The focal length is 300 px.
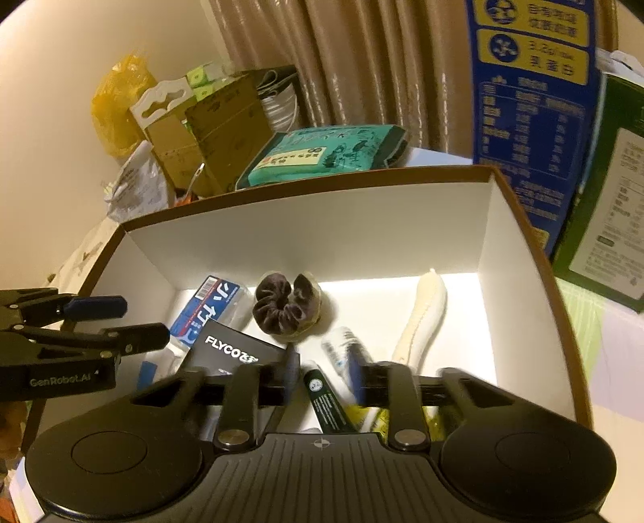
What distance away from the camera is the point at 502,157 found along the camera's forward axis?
0.19 meters

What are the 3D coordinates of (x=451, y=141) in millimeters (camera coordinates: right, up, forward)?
(551, 574, 1090)

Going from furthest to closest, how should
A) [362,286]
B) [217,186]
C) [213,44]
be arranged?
[213,44]
[217,186]
[362,286]

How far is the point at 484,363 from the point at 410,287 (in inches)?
3.83

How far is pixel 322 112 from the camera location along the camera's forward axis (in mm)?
1308

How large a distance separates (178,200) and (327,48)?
3.025 ft

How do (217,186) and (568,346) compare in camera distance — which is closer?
(568,346)

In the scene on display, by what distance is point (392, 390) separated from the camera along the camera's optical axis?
0.256 feet

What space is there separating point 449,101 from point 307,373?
3.879 feet

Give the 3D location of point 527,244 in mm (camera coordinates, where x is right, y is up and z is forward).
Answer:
(115, 19, 138)

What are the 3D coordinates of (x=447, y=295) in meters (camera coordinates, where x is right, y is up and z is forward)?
(0.113, -0.016, 0.252)

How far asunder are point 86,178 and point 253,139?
897 mm

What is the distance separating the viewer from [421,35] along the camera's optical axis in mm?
801

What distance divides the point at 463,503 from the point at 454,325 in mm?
216

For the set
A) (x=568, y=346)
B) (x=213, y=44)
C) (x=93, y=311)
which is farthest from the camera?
(x=213, y=44)

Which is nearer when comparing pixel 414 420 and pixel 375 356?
pixel 414 420

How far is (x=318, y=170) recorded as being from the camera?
360 mm

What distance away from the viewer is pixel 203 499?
0.04 meters

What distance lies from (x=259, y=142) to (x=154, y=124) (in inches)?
17.55

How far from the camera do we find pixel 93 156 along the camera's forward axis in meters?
1.08

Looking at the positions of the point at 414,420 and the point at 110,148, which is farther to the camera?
the point at 110,148

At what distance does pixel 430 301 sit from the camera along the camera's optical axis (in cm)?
24.1

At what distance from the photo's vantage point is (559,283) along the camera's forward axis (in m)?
0.23
